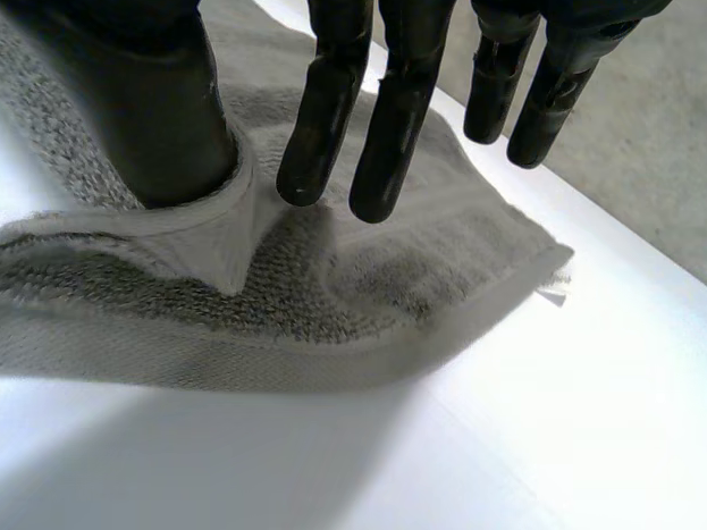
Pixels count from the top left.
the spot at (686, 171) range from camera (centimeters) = 55.2
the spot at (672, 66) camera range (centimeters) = 52.9
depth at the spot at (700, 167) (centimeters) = 54.3
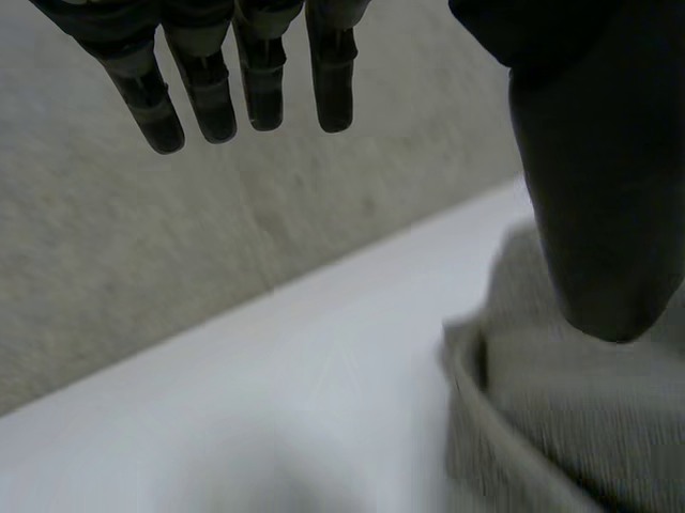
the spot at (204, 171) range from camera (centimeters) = 59.6
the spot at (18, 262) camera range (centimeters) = 50.2
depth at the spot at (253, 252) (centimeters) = 64.7
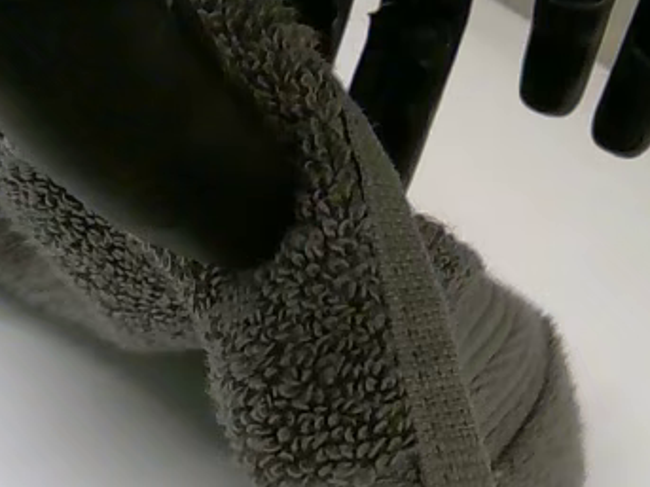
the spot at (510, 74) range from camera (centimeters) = 66.5
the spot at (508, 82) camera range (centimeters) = 65.3
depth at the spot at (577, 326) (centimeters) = 42.0
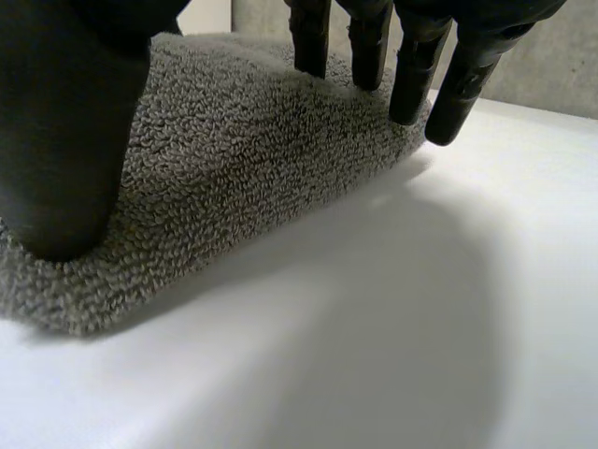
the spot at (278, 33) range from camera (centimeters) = 77.8
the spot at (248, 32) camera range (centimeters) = 83.1
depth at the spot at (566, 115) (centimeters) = 49.6
